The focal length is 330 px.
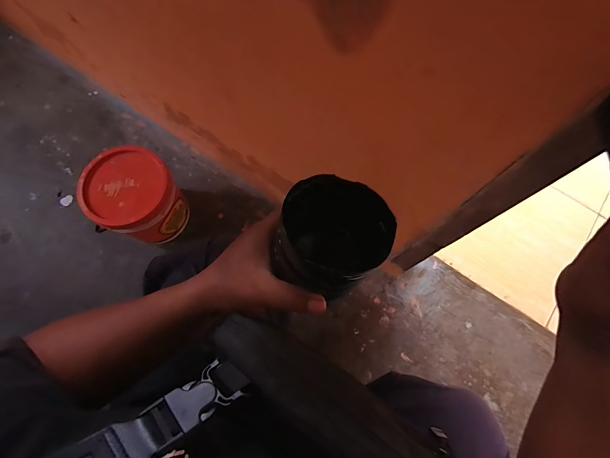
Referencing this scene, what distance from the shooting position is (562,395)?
28.3 cm

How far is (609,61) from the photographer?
228 millimetres

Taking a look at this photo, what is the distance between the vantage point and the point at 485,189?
15.85 inches

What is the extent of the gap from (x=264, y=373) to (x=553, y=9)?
32.7 cm

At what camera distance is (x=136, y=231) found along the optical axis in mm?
771

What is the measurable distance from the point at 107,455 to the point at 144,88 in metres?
0.85

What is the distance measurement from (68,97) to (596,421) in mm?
1344

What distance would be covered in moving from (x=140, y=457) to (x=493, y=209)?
44.2 centimetres

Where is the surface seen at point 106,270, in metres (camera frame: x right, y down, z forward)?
(-0.538, 0.111, 0.902)

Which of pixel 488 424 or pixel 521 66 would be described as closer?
pixel 521 66

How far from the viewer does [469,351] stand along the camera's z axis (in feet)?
2.72

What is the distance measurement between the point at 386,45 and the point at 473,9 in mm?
87

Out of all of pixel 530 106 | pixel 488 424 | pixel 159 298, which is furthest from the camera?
pixel 488 424

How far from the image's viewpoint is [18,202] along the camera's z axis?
3.106 feet

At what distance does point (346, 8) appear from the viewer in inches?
12.32

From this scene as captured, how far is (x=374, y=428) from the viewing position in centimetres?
25.4

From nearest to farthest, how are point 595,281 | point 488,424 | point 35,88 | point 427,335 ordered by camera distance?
point 595,281 → point 488,424 → point 427,335 → point 35,88

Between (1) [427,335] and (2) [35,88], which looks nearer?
(1) [427,335]

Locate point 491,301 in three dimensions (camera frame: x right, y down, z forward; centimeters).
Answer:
(48.3, 18.8, 86.0)

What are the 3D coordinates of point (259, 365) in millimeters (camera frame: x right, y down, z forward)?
(-36, 108, 262)

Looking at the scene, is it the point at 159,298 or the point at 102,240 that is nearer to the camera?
the point at 159,298

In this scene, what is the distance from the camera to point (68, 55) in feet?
2.97

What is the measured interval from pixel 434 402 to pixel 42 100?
4.191 feet
